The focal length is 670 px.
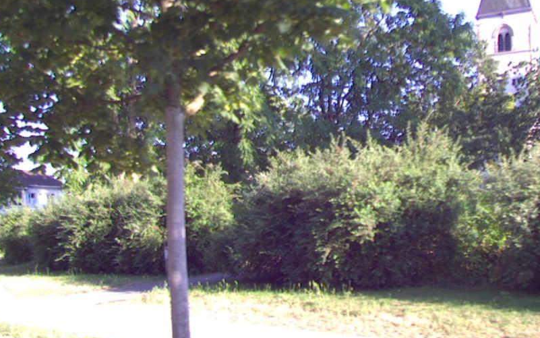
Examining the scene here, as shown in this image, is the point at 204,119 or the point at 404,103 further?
the point at 404,103

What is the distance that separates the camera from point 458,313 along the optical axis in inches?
347

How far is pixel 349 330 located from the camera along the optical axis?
863 cm

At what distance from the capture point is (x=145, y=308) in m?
12.3

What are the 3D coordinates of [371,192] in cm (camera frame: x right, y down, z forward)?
(169, 38, 1109)

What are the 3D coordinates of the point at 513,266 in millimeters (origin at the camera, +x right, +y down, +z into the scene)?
(4093, 1591, 11071)

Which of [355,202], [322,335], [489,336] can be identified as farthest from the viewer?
[355,202]

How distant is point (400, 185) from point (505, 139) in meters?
38.4

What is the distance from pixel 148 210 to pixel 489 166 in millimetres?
9496

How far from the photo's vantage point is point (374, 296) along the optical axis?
1132 cm

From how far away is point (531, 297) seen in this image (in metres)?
9.85

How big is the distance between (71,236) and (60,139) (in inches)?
553

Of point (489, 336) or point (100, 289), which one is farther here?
point (100, 289)

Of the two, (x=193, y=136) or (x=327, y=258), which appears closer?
(x=193, y=136)

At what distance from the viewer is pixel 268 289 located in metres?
13.2

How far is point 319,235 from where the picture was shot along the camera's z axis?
1123 centimetres

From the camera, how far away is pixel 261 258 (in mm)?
12558

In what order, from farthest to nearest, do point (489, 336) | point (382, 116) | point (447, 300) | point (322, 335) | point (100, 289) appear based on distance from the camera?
point (382, 116) → point (100, 289) → point (447, 300) → point (322, 335) → point (489, 336)

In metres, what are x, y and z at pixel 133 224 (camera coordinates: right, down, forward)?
(-3.43, 1.38, 17.10)

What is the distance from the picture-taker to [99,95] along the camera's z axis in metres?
5.35

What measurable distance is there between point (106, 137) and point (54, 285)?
12809mm

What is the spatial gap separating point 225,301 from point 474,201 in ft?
15.1

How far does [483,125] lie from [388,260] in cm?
4043
